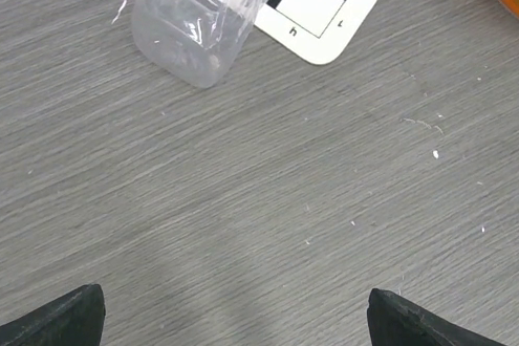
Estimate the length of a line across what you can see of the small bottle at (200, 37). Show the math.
True size ~ 6.8 cm
Edges: (133, 37), (245, 37)
Size in pixels = 245 - 133 = 112 px
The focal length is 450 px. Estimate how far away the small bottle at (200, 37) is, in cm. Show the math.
Depth = focal length * true size / size in pixels = 450 * 6.8 / 112 = 27.3 cm
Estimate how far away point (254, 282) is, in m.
0.294
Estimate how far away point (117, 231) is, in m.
0.288
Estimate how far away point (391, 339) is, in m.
0.127
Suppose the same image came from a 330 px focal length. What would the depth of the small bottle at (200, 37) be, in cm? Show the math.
Depth = focal length * true size / size in pixels = 330 * 6.8 / 112 = 20.0 cm
